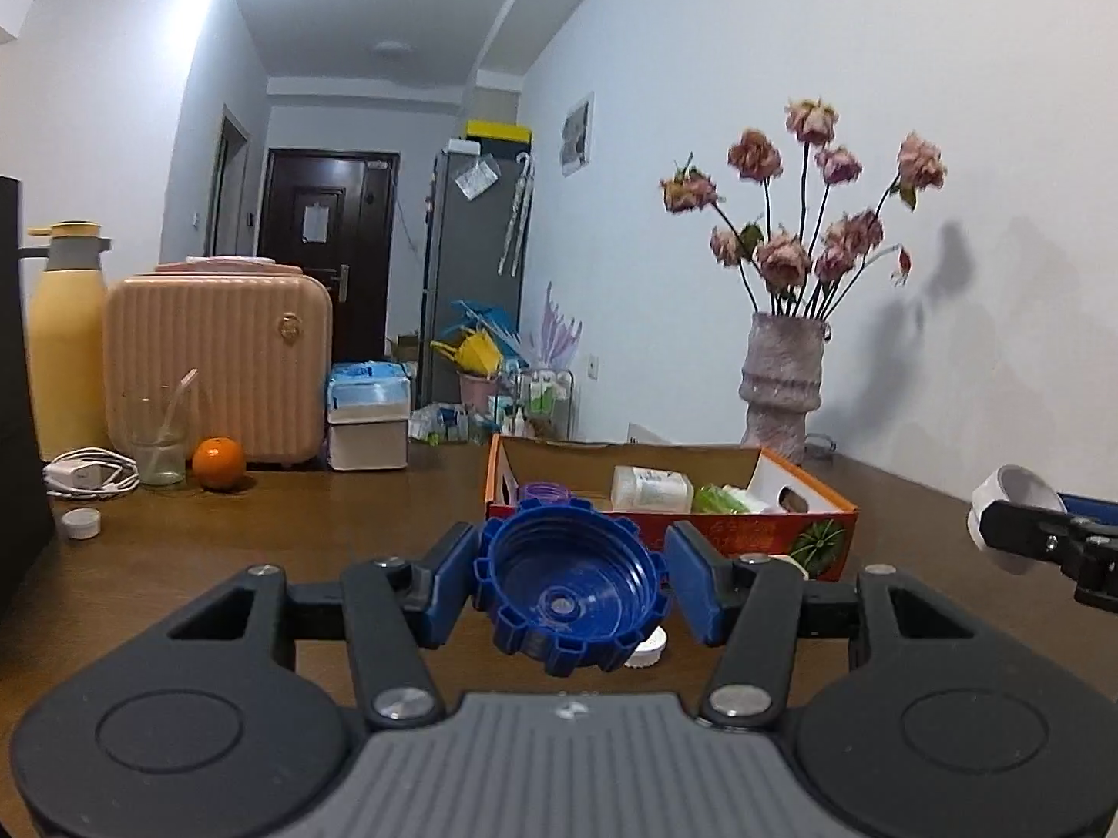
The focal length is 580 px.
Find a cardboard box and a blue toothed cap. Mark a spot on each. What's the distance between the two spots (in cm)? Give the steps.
Cardboard box: pixel (777, 534), depth ≈ 45.3 cm
Blue toothed cap: pixel (569, 585), depth ≈ 14.2 cm
Offset in the image plane ≈ 18.4 cm
Depth offset = 45.3 - 14.2 = 31.1 cm
Distance = √(offset in the image plane² + depth offset²) = √(18.4² + 31.1²) = 36.1 cm
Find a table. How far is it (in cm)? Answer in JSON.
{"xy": [269, 542], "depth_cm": 45.0}
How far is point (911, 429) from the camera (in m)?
0.843
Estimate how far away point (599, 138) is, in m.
2.220
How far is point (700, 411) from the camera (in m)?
1.500
